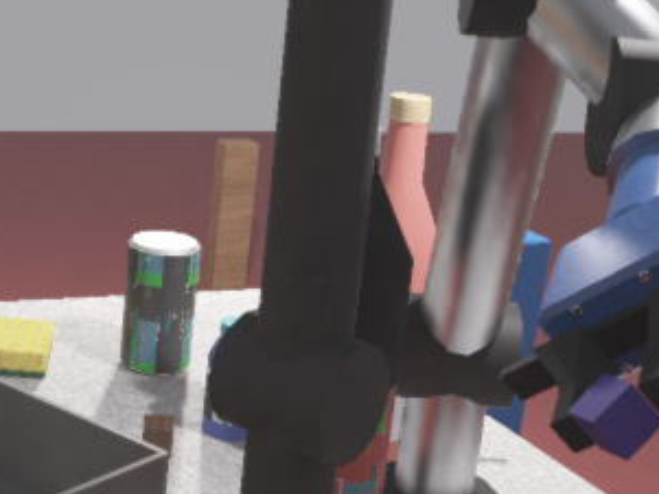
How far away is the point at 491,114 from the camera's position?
31.82 inches

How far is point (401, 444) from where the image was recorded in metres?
0.972

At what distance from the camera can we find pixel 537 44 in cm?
76.2

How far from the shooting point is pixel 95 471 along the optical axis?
92.7cm

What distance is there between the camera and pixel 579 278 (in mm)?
591

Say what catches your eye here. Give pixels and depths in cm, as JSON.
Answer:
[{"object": "sponge", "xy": [16, 348], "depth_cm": 117.8}, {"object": "cube", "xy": [616, 416], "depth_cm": 51.7}]

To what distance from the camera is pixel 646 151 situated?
656 millimetres
